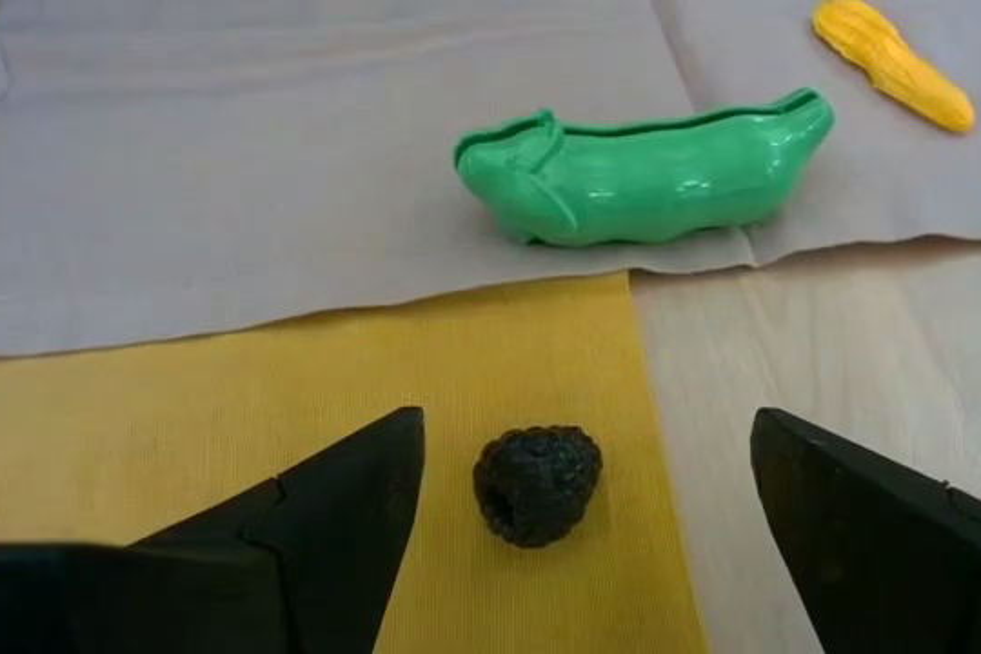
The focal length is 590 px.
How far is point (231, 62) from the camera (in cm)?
19.2
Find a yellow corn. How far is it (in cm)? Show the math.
Location: (891, 66)
Opposite edges: (875, 89), (911, 48)
Span in the image = √((911 − 875)² + (89 − 48)²) = 55 px
True span ≈ 1.7 cm
Distance = focal length × true span / span in the image = 590 × 1.7 / 55 = 18.2 cm
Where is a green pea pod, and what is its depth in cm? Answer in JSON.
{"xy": [640, 168], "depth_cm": 14.0}
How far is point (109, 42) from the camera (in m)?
0.20
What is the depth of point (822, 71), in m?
0.20
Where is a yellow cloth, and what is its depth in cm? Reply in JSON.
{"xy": [166, 453], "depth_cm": 12.8}
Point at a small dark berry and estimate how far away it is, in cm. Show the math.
Location: (538, 482)
Opposite edges: (473, 486), (596, 486)
Span in the image = 596 − 473 = 123 px
True span ≈ 2.5 cm
Distance = focal length × true span / span in the image = 590 × 2.5 / 123 = 12.0 cm
